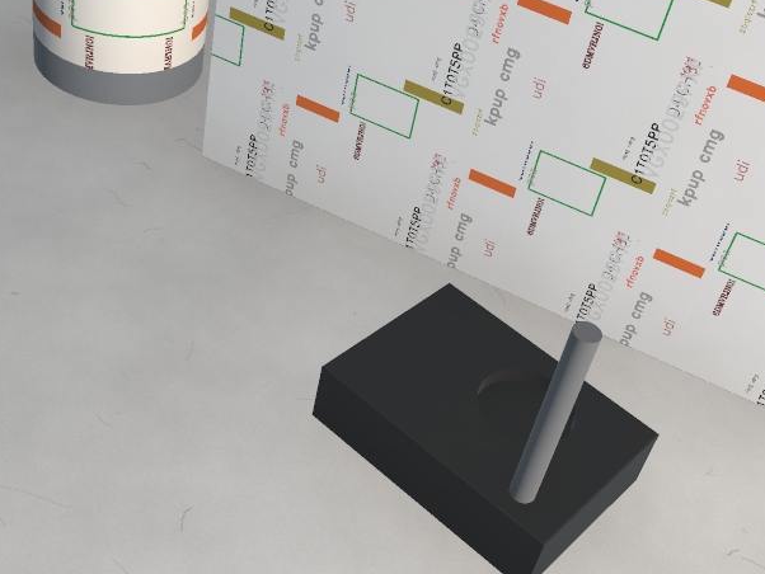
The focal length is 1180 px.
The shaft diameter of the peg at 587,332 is 0.8 cm.
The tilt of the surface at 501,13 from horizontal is 90 degrees.
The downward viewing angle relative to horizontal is 41 degrees.
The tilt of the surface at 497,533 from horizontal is 90 degrees.
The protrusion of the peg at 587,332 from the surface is 6.4 cm.
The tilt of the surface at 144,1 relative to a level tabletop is 90 degrees.
